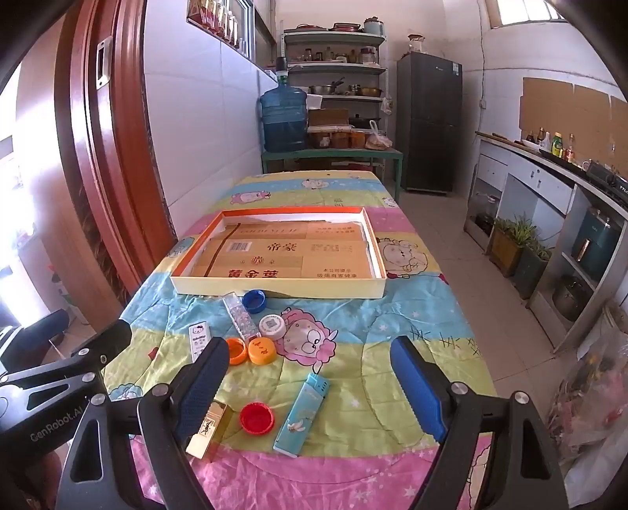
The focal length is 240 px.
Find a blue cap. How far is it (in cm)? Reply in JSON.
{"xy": [254, 300], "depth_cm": 30.8}
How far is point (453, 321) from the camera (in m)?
0.266
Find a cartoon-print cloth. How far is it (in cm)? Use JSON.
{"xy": [367, 454], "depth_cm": 15.7}
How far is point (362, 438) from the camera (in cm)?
17.0
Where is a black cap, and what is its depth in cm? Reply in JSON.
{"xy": [284, 68], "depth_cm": 96.3}
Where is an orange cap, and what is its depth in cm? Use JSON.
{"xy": [262, 353], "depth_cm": 23.5}
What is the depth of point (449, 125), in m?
1.721
